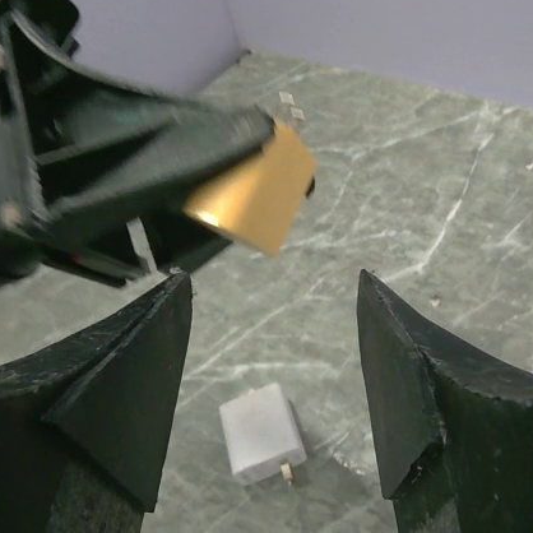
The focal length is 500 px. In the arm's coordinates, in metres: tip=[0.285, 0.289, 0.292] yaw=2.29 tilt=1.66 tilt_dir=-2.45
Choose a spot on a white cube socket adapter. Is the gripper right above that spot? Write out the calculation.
White cube socket adapter: at (263, 440)
Spot straight below the gripper: (389, 531)
Error right in the picture ≈ -0.082 m
Error up in the picture ≈ 0.056 m
Picture right, in the arm's axes = (cos(yaw), sin(yaw)) = (cos(2.29), sin(2.29)) = (-0.659, 0.752)
Picture up, in the arm's axes = (-sin(yaw), cos(yaw)) = (-0.752, -0.659)
Move = error right × picture right + error up × picture up = -0.082 × (-0.659, 0.752) + 0.056 × (-0.752, -0.659) = (0.012, -0.099) m
New position = tip + move = (0.285, 0.289) + (0.012, -0.099) = (0.297, 0.190) m
Distance to move = √(0.012² + (-0.099)²) = 0.100 m
Lined up (within 0.02 m)? 0.100 ≥ 0.02, so no
